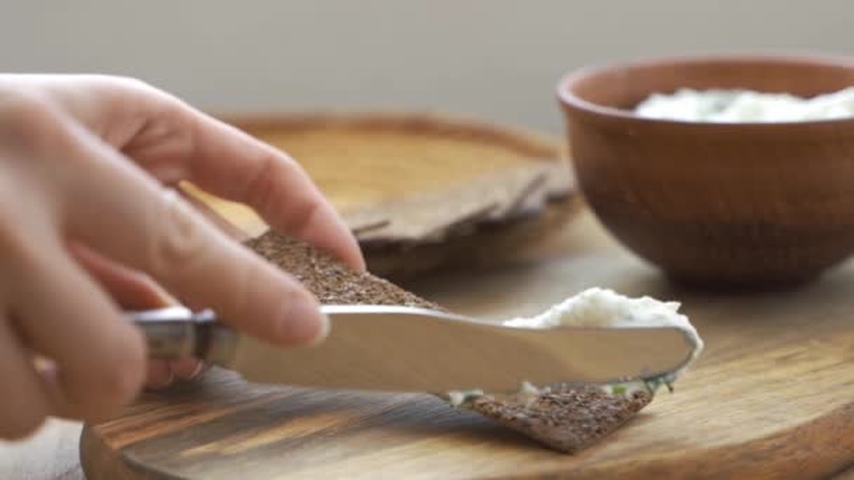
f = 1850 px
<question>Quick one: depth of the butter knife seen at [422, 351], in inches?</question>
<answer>18.5 in</answer>
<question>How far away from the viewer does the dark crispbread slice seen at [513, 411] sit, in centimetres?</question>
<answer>48.7 cm</answer>
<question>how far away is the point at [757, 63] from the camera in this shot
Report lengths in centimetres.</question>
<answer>67.8 cm</answer>
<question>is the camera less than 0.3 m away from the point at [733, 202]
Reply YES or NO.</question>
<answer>NO</answer>
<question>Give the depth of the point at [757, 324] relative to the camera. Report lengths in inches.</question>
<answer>23.1 in</answer>
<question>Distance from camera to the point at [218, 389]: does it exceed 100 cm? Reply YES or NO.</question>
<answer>NO</answer>
